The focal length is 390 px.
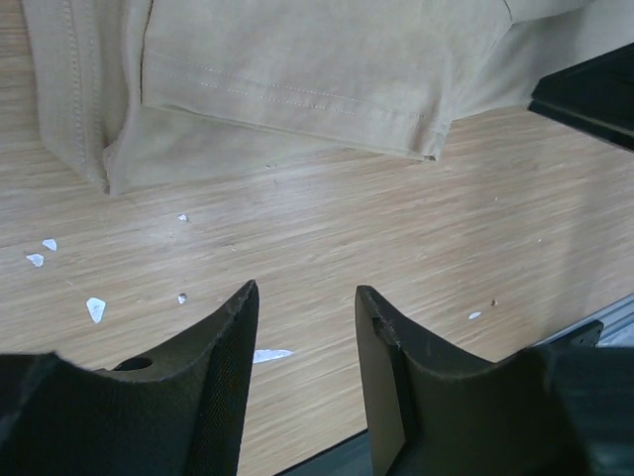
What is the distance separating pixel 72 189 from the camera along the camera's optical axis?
0.191m

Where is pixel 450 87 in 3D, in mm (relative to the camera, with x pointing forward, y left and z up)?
(238, -81, 94)

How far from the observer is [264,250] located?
25.5cm

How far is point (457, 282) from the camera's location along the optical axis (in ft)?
1.203

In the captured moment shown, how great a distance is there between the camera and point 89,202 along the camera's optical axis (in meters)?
0.196

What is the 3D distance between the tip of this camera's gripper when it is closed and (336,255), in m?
0.137

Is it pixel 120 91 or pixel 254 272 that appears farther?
pixel 254 272

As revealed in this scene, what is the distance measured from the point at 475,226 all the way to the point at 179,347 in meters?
0.315

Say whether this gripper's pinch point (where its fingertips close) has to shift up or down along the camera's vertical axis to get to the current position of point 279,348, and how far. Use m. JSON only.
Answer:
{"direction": "down", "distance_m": 0.064}

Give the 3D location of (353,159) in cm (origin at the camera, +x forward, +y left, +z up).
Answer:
(25.9, -2.3, 5.4)

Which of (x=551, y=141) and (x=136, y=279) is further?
(x=551, y=141)

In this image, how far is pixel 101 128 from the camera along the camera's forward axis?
18.5 centimetres

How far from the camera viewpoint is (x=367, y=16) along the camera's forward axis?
208 mm

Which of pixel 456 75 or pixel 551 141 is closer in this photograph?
pixel 456 75

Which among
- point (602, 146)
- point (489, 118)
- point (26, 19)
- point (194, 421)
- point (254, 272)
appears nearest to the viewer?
point (194, 421)

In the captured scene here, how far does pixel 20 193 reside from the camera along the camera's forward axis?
18.1 centimetres

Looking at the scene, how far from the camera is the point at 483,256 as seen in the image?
371mm

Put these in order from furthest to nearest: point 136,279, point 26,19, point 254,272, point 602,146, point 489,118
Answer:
point 602,146, point 489,118, point 254,272, point 136,279, point 26,19

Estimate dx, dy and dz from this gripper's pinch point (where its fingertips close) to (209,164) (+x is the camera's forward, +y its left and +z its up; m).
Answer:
(0.054, 0.053, 0.058)

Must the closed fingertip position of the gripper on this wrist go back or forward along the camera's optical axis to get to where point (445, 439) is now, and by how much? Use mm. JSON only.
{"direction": "back", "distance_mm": 92}

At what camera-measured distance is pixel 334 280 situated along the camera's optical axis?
0.294m

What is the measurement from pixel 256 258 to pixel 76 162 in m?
0.114

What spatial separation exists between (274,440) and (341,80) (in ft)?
0.964

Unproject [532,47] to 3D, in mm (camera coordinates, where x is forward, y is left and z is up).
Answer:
(291, -162, 146)

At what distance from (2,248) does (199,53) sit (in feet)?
0.441

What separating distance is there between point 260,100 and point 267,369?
0.199 metres

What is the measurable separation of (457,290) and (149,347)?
0.273m
